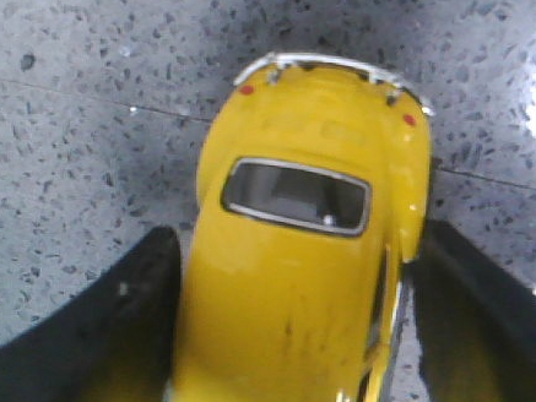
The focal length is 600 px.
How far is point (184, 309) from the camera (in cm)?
9.7
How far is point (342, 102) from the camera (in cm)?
10.2
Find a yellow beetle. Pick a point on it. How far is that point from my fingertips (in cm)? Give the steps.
Where the fingertips would meet: at (295, 298), depth ≈ 11.6 cm
Yellow beetle: at (312, 182), depth ≈ 9.6 cm
Ahead = object depth - fingertip depth = 9.6 - 11.6 = -2.0 cm
Right of the fingertips ≈ 0.3 cm
Down from the fingertips ≈ -2.4 cm
Total distance = sqrt(ahead^2 + right^2 + down^2) = sqrt((-2.0)^2 + 0.3^2 + (-2.4)^2) = 3.1 cm
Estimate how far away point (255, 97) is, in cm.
10.5
